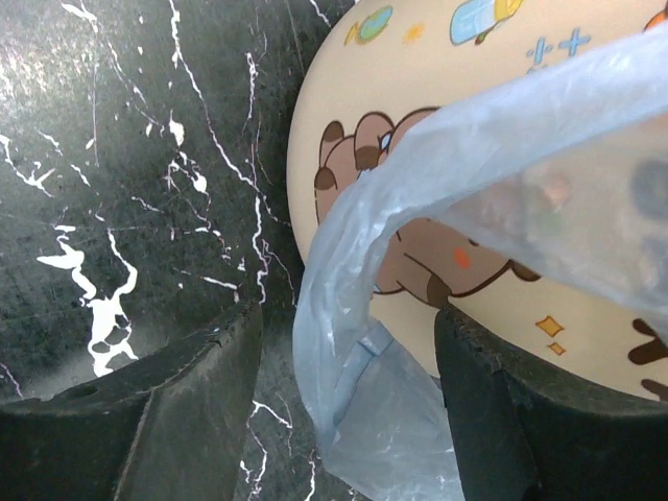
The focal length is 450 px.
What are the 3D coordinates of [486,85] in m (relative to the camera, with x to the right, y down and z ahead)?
(0.041, -0.045, 0.120)

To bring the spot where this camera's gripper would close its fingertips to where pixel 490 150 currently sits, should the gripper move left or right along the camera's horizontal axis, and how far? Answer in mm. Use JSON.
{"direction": "right", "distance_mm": 33}

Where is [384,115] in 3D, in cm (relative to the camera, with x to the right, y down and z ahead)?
(1.6, -4.3, 14.5)

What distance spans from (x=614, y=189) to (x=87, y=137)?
0.163 meters

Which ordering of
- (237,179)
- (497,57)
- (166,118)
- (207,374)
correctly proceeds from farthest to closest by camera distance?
(237,179) > (166,118) > (497,57) > (207,374)

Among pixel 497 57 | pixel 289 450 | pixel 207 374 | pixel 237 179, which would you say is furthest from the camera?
pixel 289 450

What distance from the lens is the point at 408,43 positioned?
0.142 metres

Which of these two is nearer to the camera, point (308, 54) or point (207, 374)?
point (207, 374)

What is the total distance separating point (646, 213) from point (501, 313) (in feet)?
0.145

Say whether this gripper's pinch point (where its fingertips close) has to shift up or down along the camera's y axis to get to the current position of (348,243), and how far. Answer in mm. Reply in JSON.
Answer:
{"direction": "up", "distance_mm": 21}

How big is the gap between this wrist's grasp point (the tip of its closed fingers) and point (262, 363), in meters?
0.093

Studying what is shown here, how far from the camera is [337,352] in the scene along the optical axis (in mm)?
134

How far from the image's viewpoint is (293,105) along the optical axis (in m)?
0.215

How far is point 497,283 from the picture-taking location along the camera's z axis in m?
0.123

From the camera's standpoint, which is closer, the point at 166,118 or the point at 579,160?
the point at 579,160

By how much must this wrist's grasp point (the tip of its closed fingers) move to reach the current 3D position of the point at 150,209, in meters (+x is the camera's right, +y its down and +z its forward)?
(-0.075, -0.035, 0.028)

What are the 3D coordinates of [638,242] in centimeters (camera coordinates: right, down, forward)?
(6.9, -0.2, 9.8)

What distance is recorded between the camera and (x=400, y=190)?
120mm

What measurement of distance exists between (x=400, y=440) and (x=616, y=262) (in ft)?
0.279

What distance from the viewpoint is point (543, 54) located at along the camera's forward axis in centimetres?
11.0

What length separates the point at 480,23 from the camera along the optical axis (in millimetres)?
125

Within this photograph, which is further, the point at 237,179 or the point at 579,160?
the point at 237,179

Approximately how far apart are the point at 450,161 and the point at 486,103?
0.63 inches

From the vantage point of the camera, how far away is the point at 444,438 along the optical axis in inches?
5.70

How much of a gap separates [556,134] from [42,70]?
155 mm

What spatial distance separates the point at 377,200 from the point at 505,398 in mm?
62

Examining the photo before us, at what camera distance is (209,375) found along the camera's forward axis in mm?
95
